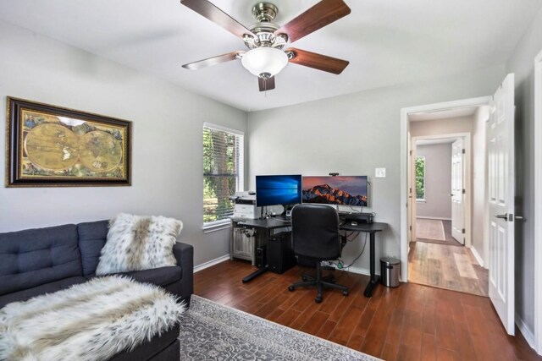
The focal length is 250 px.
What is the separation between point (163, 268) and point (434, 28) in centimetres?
305

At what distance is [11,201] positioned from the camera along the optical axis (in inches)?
77.7

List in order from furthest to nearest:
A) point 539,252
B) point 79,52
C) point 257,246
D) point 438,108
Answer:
point 257,246, point 438,108, point 79,52, point 539,252

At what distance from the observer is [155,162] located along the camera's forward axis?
9.83 feet

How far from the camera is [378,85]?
3.24 meters

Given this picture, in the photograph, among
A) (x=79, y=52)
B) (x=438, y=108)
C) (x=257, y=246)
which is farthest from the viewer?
(x=257, y=246)

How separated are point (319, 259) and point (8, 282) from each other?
2.52 meters

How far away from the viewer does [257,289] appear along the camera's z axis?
9.46 ft

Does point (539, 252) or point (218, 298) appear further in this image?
point (218, 298)

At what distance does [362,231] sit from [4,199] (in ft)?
10.7

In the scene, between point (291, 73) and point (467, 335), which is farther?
point (291, 73)

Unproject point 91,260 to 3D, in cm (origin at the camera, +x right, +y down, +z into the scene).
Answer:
(-156, 70, 215)

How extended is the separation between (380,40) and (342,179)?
1.82 metres

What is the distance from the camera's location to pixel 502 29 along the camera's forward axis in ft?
6.56

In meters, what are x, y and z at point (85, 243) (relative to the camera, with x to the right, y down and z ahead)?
(-1.63, 0.55, 2.16)

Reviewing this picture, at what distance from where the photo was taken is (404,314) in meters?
2.37

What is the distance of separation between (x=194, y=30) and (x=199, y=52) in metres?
0.34

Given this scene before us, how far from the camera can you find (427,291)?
2.85 meters

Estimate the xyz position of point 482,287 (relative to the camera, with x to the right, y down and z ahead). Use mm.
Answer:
(2506, 1276, 2922)

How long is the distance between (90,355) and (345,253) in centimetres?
307

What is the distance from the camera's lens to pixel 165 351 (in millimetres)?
1420

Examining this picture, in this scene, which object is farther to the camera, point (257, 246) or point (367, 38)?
point (257, 246)

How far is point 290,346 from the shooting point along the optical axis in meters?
1.88
